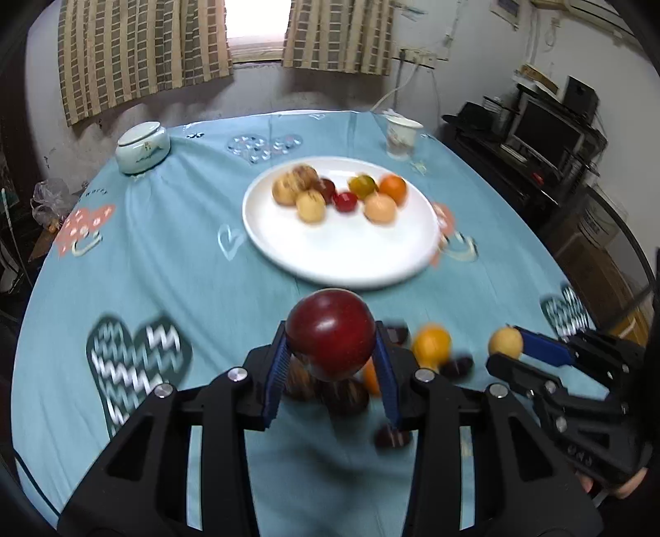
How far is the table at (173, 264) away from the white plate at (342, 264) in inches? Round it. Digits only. 8
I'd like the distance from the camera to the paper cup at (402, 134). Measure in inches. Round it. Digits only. 18
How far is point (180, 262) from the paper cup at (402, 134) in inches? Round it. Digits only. 18
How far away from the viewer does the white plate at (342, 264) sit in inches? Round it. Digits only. 11
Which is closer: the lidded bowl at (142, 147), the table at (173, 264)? table
